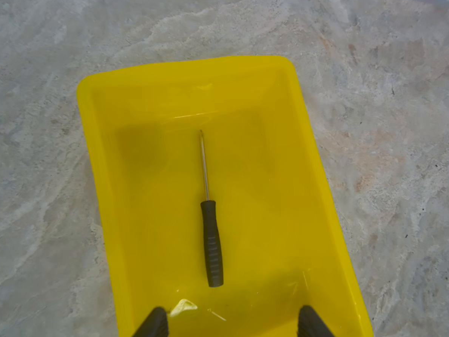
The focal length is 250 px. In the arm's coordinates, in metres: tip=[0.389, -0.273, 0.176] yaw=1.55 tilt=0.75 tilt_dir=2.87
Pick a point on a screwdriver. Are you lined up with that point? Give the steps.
Screwdriver: at (212, 243)
Going straight down, the gripper lands at: (193, 271)
Error right in the image ≈ 0.015 m
Error up in the image ≈ 0.025 m
Image right, in the arm's axes = (cos(yaw), sin(yaw)) = (cos(1.55), sin(1.55)) = (0.021, 1.000)
Image up, in the arm's axes = (-sin(yaw), cos(yaw)) = (-1.000, 0.021)
Move = error right × image right + error up × image up = 0.015 × (0.021, 1.000) + 0.025 × (-1.000, 0.021) = (-0.025, 0.016) m
Goal = tip + move = (0.389, -0.273) + (-0.025, 0.016) = (0.364, -0.257) m
Length of the move = √((-0.025)² + 0.016²) = 0.030 m
Lined up (within 0.02 m)? 0.030 ≥ 0.02, so no
